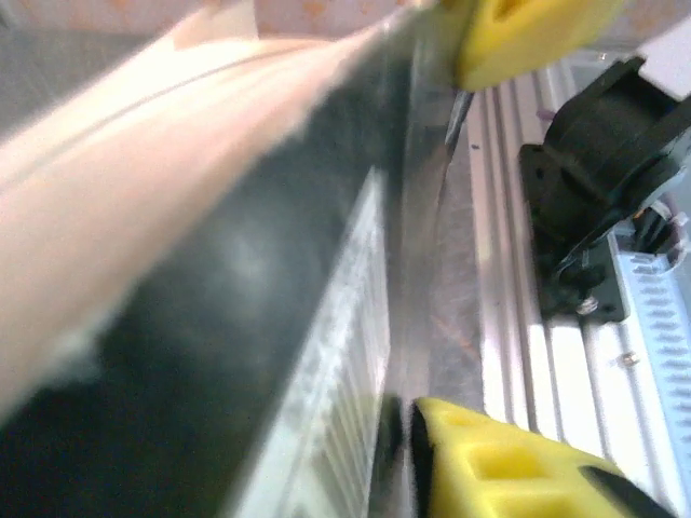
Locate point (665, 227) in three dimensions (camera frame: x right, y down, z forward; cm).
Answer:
(30.4, -3.1, 39.3)

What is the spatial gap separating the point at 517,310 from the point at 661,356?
115 mm

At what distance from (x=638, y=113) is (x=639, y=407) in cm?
21.3

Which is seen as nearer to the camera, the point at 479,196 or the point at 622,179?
the point at 622,179

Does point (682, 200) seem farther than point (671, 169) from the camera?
Yes

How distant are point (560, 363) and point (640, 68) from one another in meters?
0.217

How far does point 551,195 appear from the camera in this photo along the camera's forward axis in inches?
14.37

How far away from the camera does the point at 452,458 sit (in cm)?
6.8

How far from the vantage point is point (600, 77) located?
28.8cm

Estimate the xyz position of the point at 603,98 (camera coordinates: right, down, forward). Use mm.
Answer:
(179, -110, 286)

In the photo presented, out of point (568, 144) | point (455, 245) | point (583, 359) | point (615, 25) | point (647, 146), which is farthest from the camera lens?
point (615, 25)

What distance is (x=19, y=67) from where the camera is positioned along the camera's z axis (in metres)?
0.535

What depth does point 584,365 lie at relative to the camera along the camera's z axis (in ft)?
1.095

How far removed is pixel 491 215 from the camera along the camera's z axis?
412 millimetres

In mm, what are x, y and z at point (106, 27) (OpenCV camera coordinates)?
(-324, -322, 582)

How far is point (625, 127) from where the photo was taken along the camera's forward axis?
0.276 metres

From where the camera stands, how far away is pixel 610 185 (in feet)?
0.932

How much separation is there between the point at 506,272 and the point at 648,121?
15.6cm

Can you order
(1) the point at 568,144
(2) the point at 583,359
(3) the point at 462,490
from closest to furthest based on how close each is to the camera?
1. (3) the point at 462,490
2. (1) the point at 568,144
3. (2) the point at 583,359

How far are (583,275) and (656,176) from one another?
11.1cm

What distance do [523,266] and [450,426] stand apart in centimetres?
33.7

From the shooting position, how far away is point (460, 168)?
44.5cm
